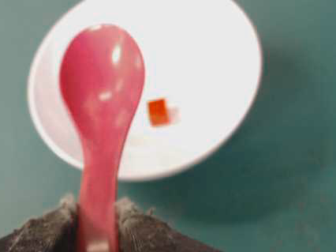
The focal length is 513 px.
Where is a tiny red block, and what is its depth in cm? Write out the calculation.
Pixel: (158, 111)
Opposite edges: (155, 99), (161, 126)
Span in the image = sqrt((161 - 155)^2 + (126 - 99)^2) = 28 px
Physical span: about 2.0 cm
Depth = focal length * physical span / span in the image = 513 * 2.0 / 28 = 36.6 cm
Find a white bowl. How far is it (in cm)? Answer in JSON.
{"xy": [208, 47], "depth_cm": 36.6}
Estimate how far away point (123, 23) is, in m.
0.385
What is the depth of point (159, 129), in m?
0.384
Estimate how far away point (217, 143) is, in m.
0.308
